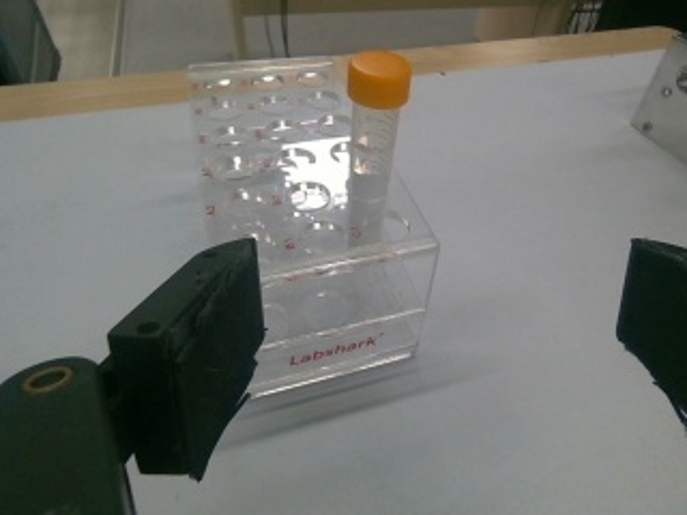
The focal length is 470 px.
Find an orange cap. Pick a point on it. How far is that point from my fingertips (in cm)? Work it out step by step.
Where the fingertips would meet: at (433, 265), depth ~ 11.2 cm
Orange cap: at (378, 67), depth ~ 14.8 cm
Ahead = object depth - fingertip depth = 14.8 - 11.2 = 3.6 cm
Right of the fingertips ~ -1.4 cm
Down from the fingertips ~ -6.3 cm
Distance = sqrt(ahead**2 + right**2 + down**2) = sqrt(3.6**2 + (-1.4)**2 + (-6.3)**2) = 7.4 cm
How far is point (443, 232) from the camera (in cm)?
27.6
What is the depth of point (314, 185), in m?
0.187
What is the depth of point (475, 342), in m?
0.225
